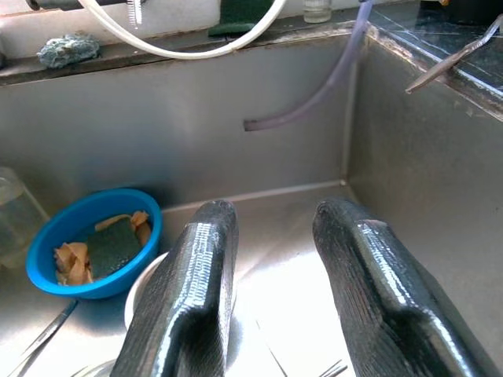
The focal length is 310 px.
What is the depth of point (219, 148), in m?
0.42
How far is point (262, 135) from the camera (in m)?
0.41
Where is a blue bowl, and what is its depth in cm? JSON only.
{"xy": [77, 217], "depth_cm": 42.3}
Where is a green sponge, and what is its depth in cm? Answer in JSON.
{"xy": [112, 247], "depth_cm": 39.6}
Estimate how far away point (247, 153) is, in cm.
42.4
